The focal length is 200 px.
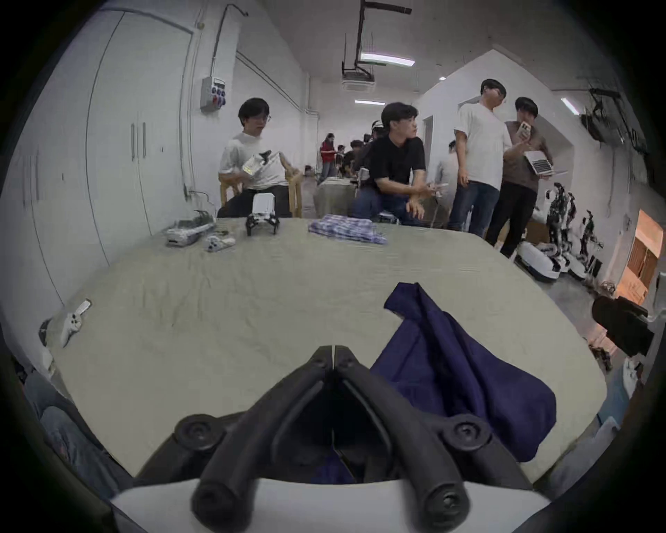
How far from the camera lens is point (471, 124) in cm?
94.7

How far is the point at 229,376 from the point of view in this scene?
0.28m

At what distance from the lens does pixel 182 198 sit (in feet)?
4.67

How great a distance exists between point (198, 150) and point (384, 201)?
1.89 metres

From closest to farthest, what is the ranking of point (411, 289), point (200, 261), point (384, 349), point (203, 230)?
point (384, 349), point (411, 289), point (200, 261), point (203, 230)

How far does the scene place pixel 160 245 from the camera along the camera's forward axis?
2.407ft

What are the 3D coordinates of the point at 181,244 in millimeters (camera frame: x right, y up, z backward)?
(-679, 104, -716)

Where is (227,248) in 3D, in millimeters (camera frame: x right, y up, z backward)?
(-424, 75, -716)

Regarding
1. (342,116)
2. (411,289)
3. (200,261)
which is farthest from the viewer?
(342,116)

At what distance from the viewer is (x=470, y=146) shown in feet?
3.41

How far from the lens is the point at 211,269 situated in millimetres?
573

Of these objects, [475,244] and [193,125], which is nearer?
[475,244]

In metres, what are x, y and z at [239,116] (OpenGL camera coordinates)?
(-0.621, 1.000, -0.965)

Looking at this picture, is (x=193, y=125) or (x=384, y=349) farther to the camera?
(x=193, y=125)

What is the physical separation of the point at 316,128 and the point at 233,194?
7.63 metres

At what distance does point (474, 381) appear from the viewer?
0.816 ft

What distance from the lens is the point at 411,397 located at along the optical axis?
260mm

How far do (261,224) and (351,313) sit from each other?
0.75 metres

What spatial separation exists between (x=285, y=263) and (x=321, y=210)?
6.919 feet

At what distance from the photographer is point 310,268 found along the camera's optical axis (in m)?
0.61

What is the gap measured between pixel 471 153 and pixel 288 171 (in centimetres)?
138.3

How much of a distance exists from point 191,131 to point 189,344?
6.761ft
